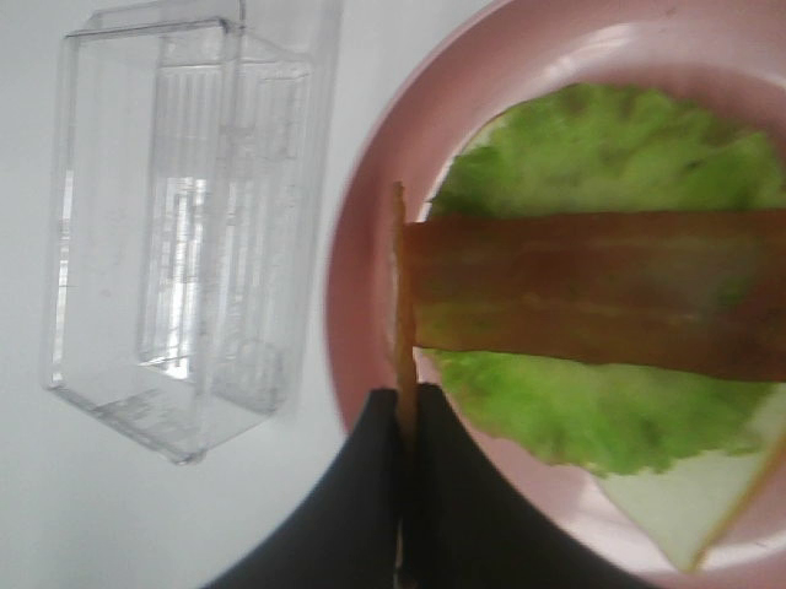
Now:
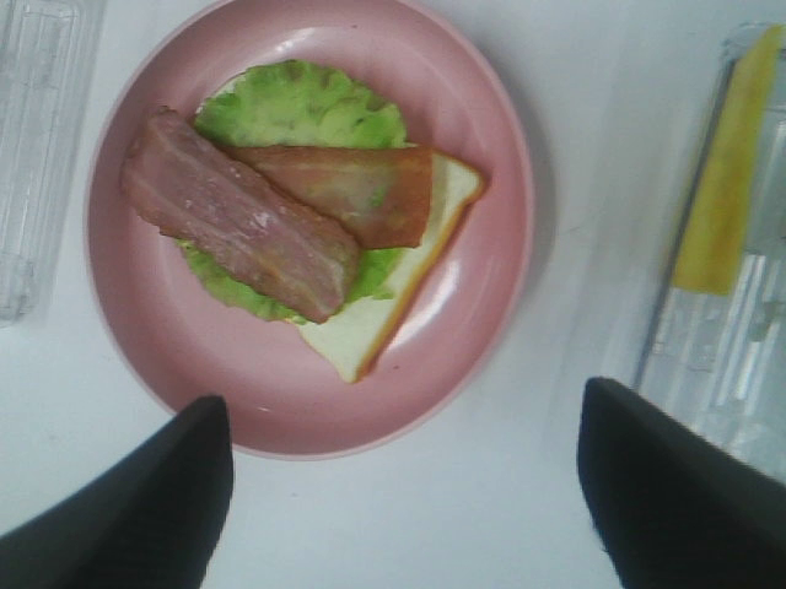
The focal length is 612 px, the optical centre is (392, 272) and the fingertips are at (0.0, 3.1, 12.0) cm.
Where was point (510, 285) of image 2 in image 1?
out of view
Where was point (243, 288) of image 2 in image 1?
[513, 416]
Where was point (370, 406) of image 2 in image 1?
out of view
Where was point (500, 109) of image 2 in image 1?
out of view
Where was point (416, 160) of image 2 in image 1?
out of view
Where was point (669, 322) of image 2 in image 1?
out of view
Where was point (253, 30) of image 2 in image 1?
[515, 49]
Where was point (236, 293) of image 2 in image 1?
[503, 421]
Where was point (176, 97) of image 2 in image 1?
[416, 156]
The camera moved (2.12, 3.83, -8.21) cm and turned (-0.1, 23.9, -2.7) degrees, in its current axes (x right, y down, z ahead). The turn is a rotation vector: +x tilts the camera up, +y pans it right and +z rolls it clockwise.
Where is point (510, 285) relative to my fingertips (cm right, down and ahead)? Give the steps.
In image 1: out of view, so can't triangulate
Depth by eye: about 25.2 cm
Right of the camera = (x - centre x) * depth / focal length = (510 - 392) * 25.2 / 612 = 4.9 cm
Down from the camera = (y - centre y) * depth / focal length = (285 - 272) * 25.2 / 612 = 0.5 cm
From the fingertips = (right, down, depth) - fingertips = (4.9, 0.5, 25.2) - (0.0, 3.1, 12.0) = (4.9, -2.6, 13.2) cm
Would the fingertips close on that exact spot? no
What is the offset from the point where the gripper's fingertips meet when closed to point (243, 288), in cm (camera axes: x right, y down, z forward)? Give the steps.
In image 1: (513, 416)
Lens distortion: small
With the camera's turn undone = (513, 416) rotated by (0.1, -23.9, 2.7) degrees = (247, 415)
Shift in y = 415 - 288 = 127 px
Pixels from centre = 415 - 272 = 143 px
Depth = (focal length * move down - pixels from centre * move ahead) / shift = (612 * 3.83 - 143 * (-8.21)) / 127 = (2343.96 - (-1174.03)) / 127 = 3517.99 / 127 = 27.7 cm
Right of the camera = (x - centre x) * depth / focal length = (243 - 392) * 27.7 / 612 = -6.7 cm
Down from the camera = (y - centre y) * depth / focal length = (288 - 272) * 27.7 / 612 = 0.7 cm
From the fingertips = (right, down, depth) - fingertips = (-6.7, 0.7, 27.7) - (0.0, 3.1, 12.0) = (-6.7, -2.4, 15.7) cm
Would the fingertips close on that exact spot? no
